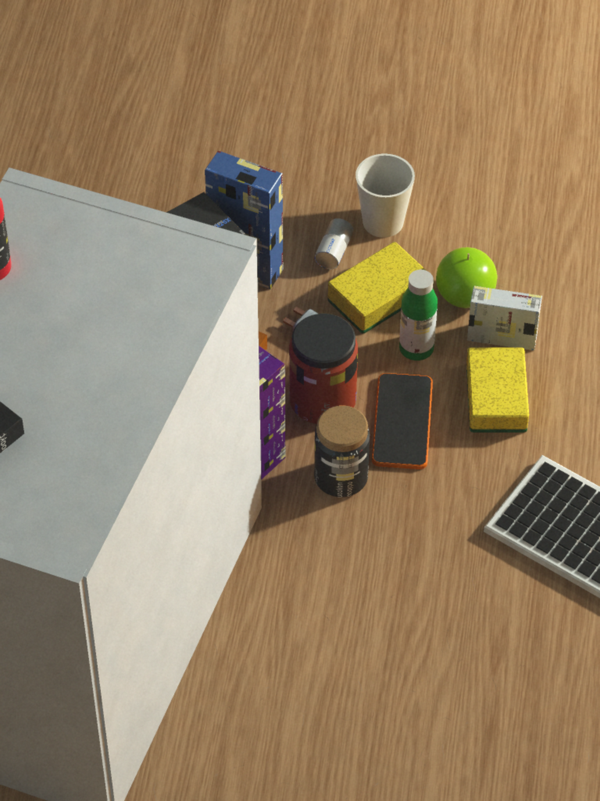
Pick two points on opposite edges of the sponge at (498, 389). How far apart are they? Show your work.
True size ≈ 7.2 cm
Edges: (468, 389), (526, 389)
Apparent size = 526 - 468 = 58 px
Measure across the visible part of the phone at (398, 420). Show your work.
True size ≈ 6.7 cm
Edges: (375, 419), (429, 422)
Apparent size = √((429 - 375)² + (422 - 419)²) = 54 px
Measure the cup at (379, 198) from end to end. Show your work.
True size ≈ 10.7 cm
Edges: (371, 233), (390, 154)
Apparent size = √((390 - 371)² + (233 - 154)²) = 81 px
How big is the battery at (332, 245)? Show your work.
True size ≈ 6.9 cm
Edges: (323, 266), (345, 219)
Apparent size = √((345 - 323)² + (266 - 219)²) = 52 px
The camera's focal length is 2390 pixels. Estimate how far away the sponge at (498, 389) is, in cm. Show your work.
Depth = focal length · true size / apparent size = 2390 · 7.2 / 58 = 296.7 cm
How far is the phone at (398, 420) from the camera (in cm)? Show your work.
Depth = focal length · true size / apparent size = 2390 · 6.7 / 54 = 296.5 cm
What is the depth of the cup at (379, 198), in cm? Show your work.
Depth = focal length · true size / apparent size = 2390 · 10.7 / 81 = 315.7 cm
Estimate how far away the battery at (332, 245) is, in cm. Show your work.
Depth = focal length · true size / apparent size = 2390 · 6.9 / 52 = 317.1 cm
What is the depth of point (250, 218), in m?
2.994
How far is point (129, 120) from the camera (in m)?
3.268
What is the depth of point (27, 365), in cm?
240.1
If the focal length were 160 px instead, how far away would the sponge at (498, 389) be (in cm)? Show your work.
Depth = focal length · true size / apparent size = 160 · 7.2 / 58 = 19.9 cm
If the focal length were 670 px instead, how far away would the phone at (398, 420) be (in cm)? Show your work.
Depth = focal length · true size / apparent size = 670 · 6.7 / 54 = 83.1 cm
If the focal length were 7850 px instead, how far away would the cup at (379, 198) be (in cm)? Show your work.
Depth = focal length · true size / apparent size = 7850 · 10.7 / 81 = 1037.0 cm
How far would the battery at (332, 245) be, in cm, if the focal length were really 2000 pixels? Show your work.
Depth = focal length · true size / apparent size = 2000 · 6.9 / 52 = 265.4 cm
